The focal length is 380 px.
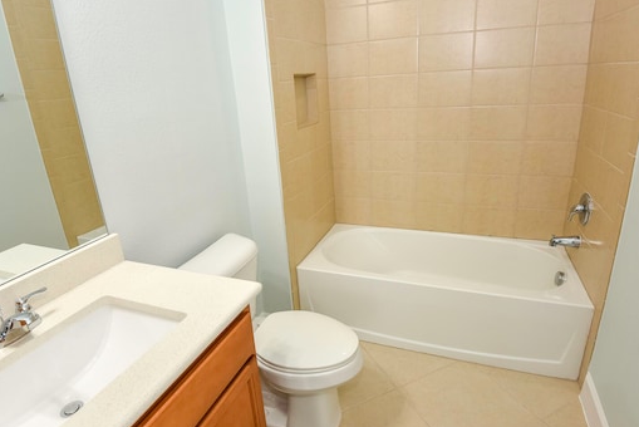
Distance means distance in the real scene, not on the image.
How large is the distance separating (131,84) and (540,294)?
1928 mm

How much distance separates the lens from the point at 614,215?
1.45 metres

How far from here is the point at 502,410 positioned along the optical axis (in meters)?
1.68

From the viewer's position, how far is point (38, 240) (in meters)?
1.01

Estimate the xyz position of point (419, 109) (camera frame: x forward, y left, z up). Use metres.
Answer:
(2.25, -0.61, 0.63)

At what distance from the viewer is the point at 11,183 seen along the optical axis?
94cm

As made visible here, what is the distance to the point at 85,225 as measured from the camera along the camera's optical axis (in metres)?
1.13

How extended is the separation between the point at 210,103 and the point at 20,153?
80cm

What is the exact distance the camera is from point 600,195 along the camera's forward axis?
1618 mm

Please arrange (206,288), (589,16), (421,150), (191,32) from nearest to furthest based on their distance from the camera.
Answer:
(206,288)
(191,32)
(589,16)
(421,150)

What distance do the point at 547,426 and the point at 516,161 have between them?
132cm

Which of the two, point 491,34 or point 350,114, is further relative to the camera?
point 350,114

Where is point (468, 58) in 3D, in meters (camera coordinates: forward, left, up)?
(2.06, -0.83, 0.86)

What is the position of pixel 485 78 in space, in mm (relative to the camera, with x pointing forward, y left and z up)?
(2066, -919, 751)

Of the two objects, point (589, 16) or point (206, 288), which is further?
point (589, 16)

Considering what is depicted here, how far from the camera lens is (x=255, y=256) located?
164 centimetres

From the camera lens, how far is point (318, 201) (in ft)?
7.67

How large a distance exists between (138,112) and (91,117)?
0.59 ft

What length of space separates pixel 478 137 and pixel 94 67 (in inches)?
76.3

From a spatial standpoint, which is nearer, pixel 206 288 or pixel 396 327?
pixel 206 288

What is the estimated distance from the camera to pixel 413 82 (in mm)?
2206

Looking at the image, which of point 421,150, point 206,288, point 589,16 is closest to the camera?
point 206,288

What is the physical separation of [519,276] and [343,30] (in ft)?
5.93
